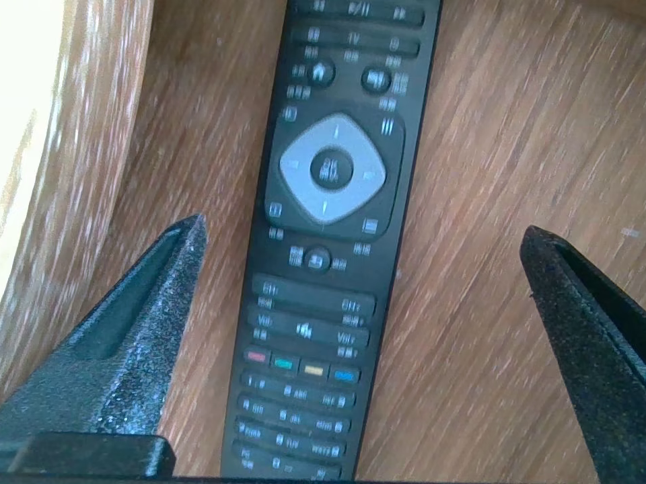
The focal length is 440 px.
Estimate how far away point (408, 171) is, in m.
0.136
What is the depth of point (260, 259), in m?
0.149
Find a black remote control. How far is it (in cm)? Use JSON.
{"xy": [358, 44], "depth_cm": 13.5}
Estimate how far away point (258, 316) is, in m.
0.149
